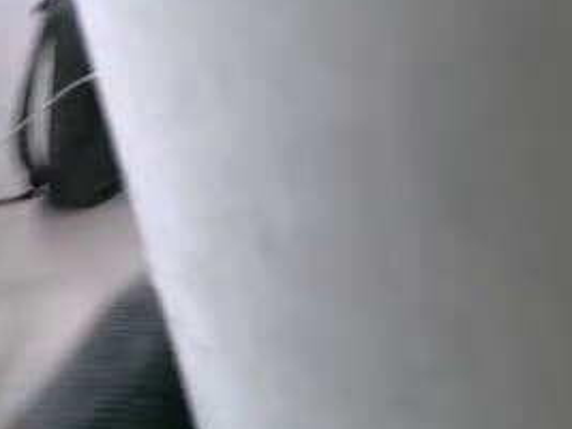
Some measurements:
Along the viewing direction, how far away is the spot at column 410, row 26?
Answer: That's 51 mm.
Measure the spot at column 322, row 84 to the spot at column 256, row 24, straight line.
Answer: 6 mm
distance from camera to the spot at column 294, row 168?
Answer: The spot at column 294, row 168 sits about 57 mm away.
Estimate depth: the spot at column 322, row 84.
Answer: Around 54 mm.
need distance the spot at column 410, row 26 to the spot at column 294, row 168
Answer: I get 12 mm.
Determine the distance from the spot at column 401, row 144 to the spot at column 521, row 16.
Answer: approx 11 mm
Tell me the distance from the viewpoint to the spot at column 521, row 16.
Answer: It's roughly 50 mm from the lens.
